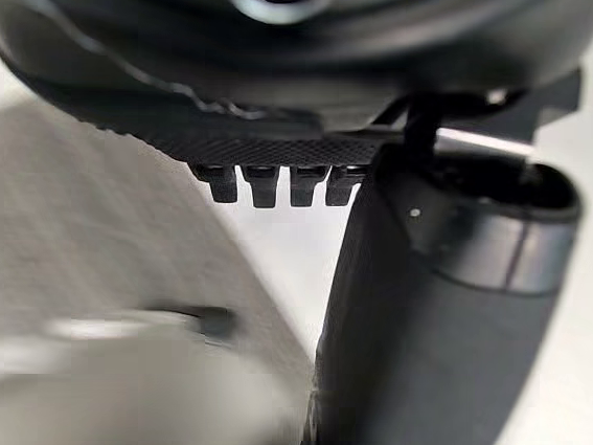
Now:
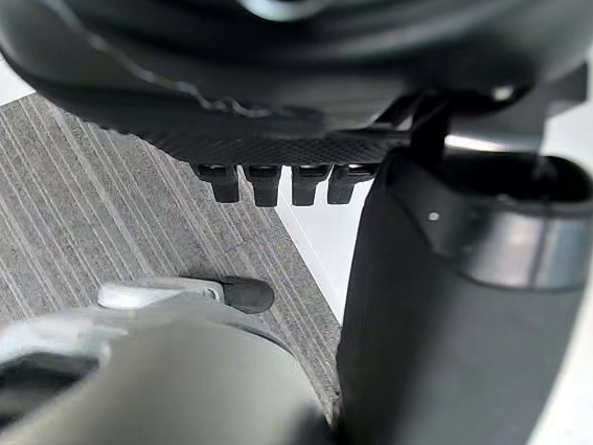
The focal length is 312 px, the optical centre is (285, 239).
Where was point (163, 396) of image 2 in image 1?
out of view
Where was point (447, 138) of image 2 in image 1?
moved
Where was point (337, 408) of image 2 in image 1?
on the gripper
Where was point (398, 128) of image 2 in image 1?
on the gripper
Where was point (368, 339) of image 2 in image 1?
on the gripper
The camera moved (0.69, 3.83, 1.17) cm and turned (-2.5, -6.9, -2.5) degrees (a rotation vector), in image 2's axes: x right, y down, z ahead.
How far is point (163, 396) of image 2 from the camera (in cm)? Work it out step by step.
In image 1: out of view, so can't triangulate
Depth by eye ≈ 7.7 cm
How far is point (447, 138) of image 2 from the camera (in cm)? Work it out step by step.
In image 1: it moved, so can't triangulate
Depth by eye ≈ 4.9 cm
